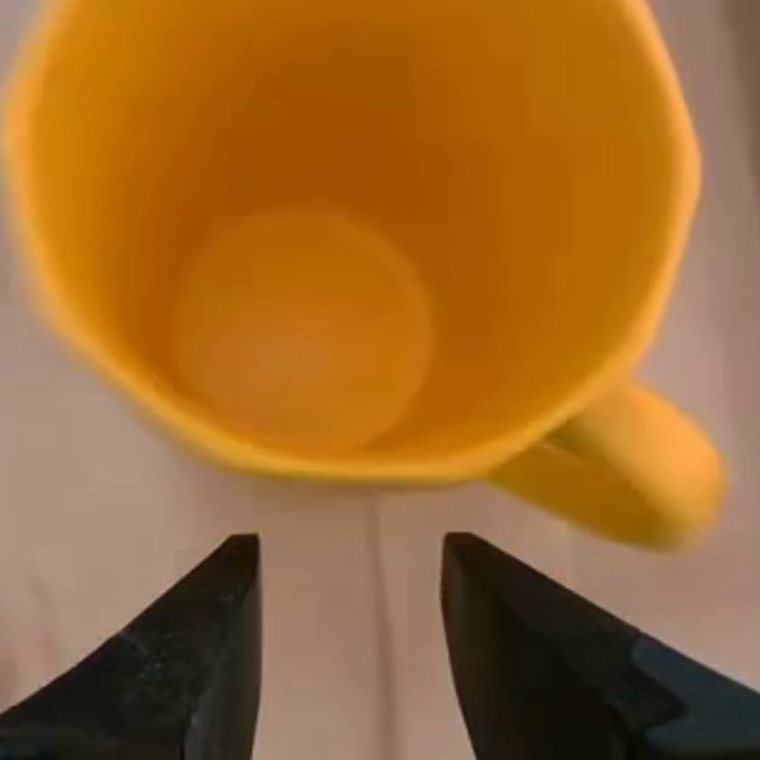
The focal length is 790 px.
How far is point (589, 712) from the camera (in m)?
0.065
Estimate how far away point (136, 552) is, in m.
0.182
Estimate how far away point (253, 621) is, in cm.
8.8
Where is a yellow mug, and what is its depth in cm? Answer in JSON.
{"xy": [398, 344], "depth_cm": 17.9}
